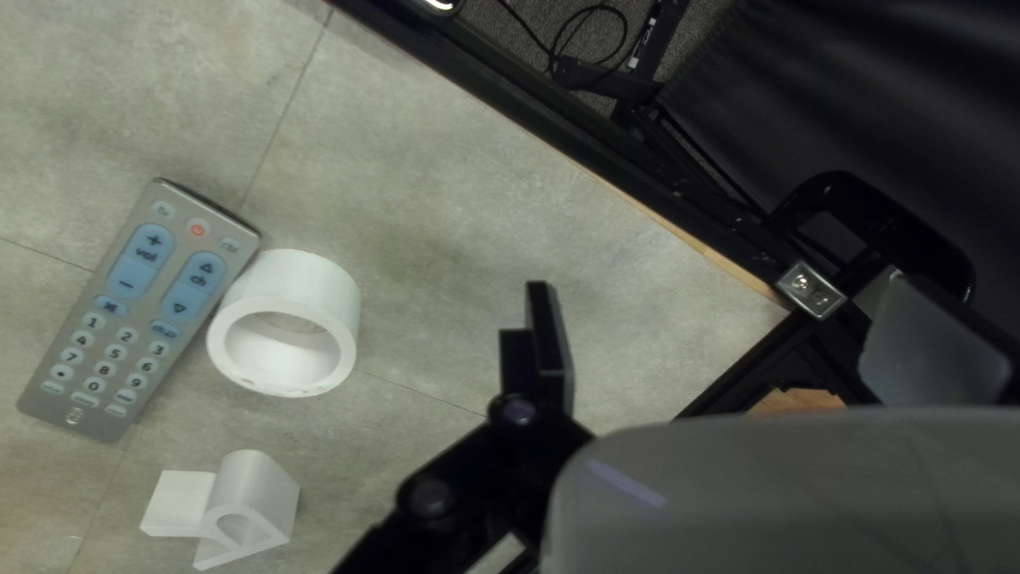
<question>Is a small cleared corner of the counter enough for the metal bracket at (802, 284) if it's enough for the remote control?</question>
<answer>Yes.</answer>
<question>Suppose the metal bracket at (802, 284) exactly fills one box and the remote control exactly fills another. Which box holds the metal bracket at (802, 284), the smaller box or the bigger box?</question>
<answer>The smaller box.</answer>
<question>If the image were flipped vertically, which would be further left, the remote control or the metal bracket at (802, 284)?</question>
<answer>The remote control.</answer>
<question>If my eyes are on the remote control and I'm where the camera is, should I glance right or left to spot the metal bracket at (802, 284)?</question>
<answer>Right.</answer>
